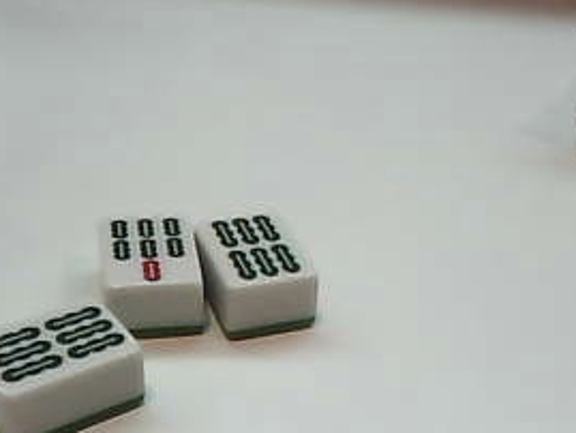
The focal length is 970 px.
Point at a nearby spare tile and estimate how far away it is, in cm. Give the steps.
Location: (142, 305)
Edge pixels: (101, 279), (201, 273)
Span in the image = √((201 - 101)² + (279 - 273)²) = 100 px
True span ≈ 3.3 cm
Distance from the camera = focal length · true span / span in the image = 970 · 3.3 / 100 = 32.0 cm
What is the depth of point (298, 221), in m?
0.396
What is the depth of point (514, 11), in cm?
60.4
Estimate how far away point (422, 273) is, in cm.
37.1
